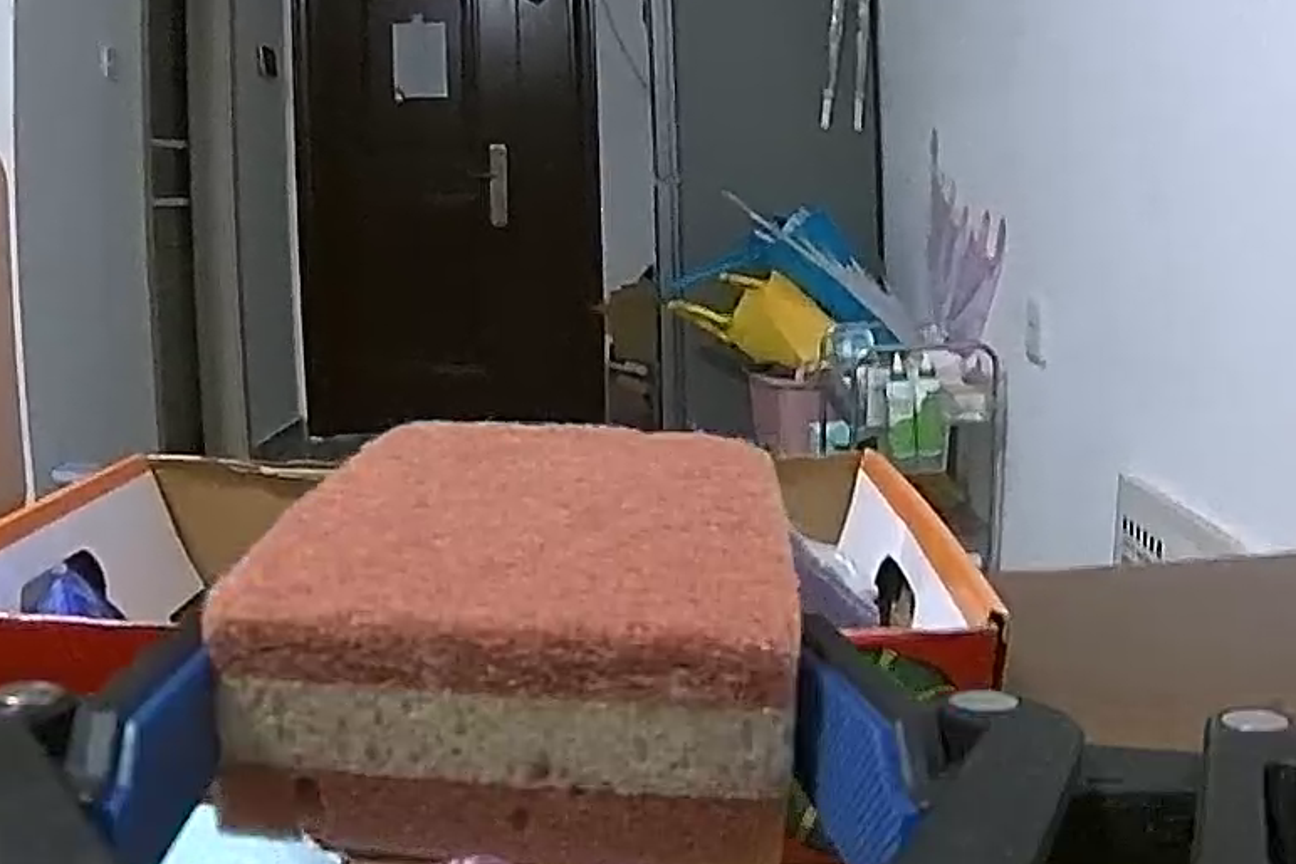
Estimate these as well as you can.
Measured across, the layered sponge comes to 5.7 centimetres.
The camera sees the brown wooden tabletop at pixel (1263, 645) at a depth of 42.9 centimetres.
